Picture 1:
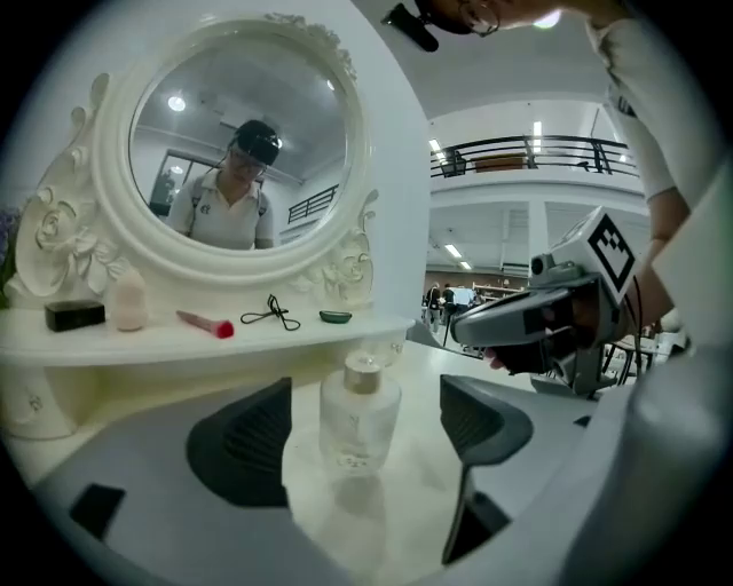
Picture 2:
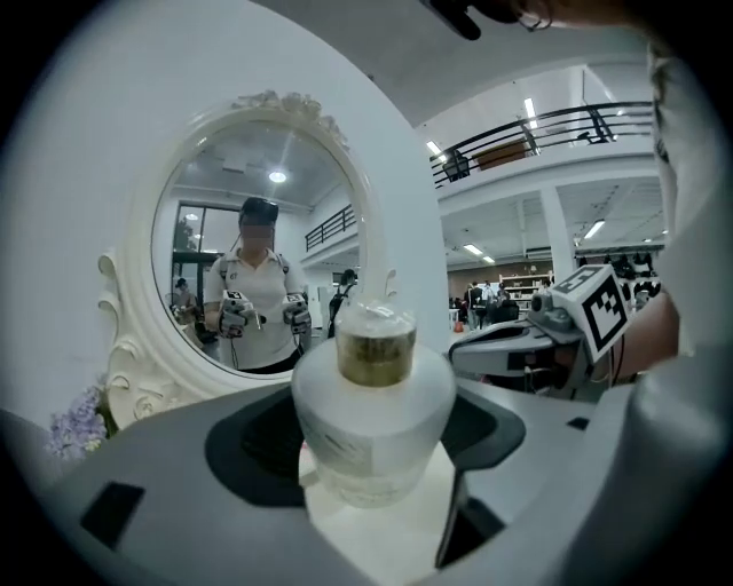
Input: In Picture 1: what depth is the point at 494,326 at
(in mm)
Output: around 119 mm
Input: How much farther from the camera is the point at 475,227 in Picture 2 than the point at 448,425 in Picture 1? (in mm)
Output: 3212 mm
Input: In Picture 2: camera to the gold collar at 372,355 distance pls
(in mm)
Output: around 66 mm
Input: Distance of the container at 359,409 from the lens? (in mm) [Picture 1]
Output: around 107 mm
